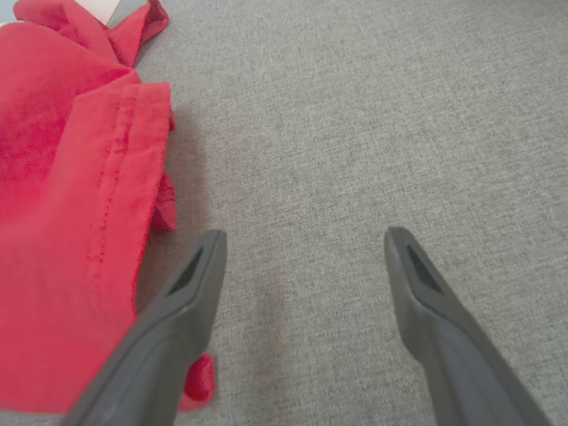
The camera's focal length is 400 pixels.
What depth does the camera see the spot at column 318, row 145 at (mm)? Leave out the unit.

157

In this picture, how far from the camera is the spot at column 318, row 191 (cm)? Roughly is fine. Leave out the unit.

14

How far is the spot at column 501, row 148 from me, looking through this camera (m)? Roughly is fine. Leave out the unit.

0.13

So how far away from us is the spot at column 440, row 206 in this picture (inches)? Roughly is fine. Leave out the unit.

5

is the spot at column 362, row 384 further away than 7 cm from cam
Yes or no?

Yes.

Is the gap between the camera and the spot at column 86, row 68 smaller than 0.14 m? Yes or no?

No.

